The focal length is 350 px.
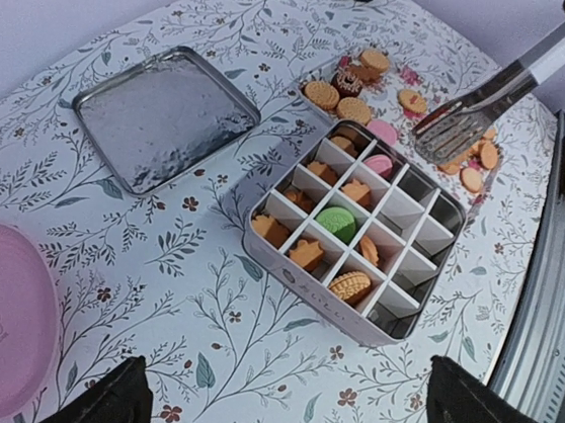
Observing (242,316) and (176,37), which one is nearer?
(242,316)

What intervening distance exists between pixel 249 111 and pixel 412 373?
35.6 centimetres

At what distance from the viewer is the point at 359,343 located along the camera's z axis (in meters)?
0.318

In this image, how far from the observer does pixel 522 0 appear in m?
0.525

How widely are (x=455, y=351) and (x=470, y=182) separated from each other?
9.15 inches

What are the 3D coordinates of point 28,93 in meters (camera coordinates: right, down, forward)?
(-0.352, -0.161, 0.370)

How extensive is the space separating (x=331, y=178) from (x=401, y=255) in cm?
11.5

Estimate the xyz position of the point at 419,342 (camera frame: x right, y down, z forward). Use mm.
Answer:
(145, 140, 329)

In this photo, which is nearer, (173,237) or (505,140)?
(173,237)

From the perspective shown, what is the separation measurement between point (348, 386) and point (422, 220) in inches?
7.16

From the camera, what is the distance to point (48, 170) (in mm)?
331

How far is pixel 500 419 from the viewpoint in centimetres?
5.5

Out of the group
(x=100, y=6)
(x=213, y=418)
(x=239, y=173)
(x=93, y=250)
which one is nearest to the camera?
(x=213, y=418)

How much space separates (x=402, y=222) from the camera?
1.186 ft

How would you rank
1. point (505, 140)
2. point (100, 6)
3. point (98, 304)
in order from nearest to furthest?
point (98, 304) < point (100, 6) < point (505, 140)

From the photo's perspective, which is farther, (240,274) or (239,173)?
(239,173)

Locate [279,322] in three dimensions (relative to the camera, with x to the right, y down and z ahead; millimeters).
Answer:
(-3, 105, 315)

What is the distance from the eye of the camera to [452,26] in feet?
2.258

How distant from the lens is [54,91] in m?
0.379

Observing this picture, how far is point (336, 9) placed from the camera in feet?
1.889

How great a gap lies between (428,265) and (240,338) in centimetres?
19.3

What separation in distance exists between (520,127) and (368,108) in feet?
1.176

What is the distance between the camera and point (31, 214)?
1.008ft
